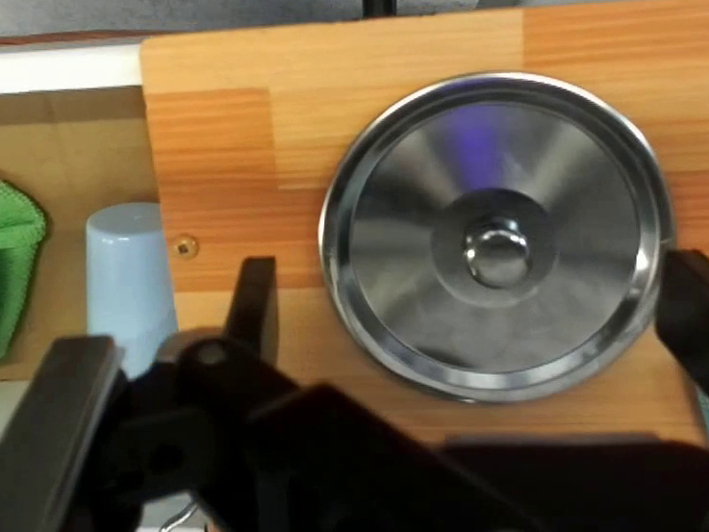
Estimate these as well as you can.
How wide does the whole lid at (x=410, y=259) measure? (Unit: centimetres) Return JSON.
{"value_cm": 9.7}
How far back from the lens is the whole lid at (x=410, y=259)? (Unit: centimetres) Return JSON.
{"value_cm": 20.4}
